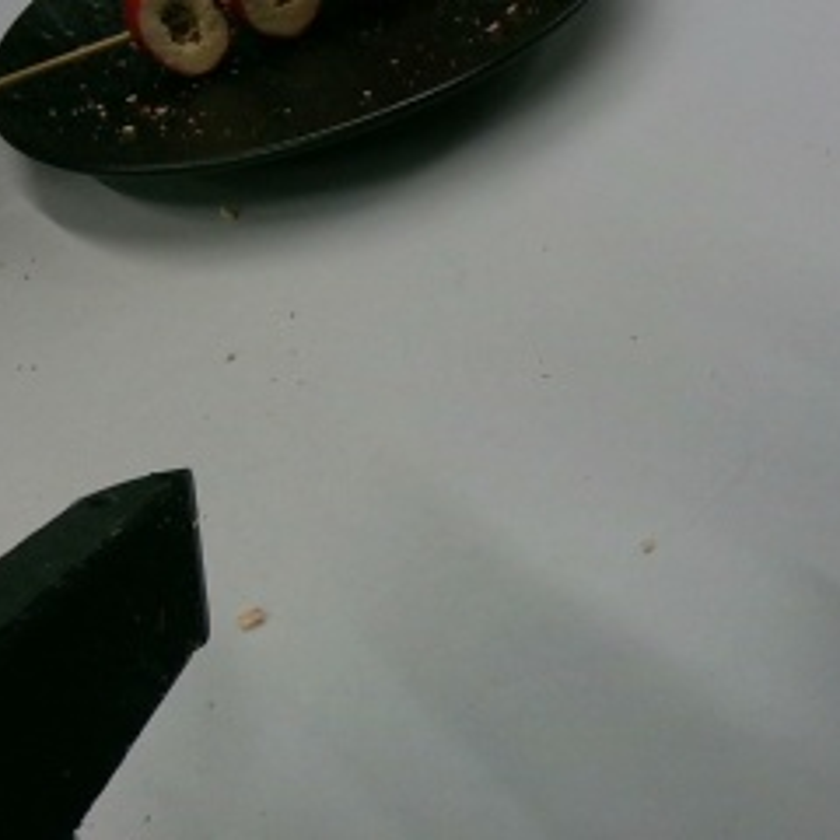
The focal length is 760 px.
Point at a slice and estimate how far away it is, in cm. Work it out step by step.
Location: (187, 47)
Edge pixels: (134, 38), (229, 38)
Size in pixels = 229 - 134 = 95 px
Physical size ≈ 2.7 cm
Distance from the camera = focal length * physical size / size in pixels = 760 * 2.7 / 95 = 21.6 cm
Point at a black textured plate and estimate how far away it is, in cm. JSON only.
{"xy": [103, 117], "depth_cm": 22.0}
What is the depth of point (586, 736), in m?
0.109
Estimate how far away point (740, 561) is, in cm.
12.0
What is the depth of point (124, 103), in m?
0.227
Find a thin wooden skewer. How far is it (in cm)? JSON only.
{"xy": [103, 43], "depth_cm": 24.7}
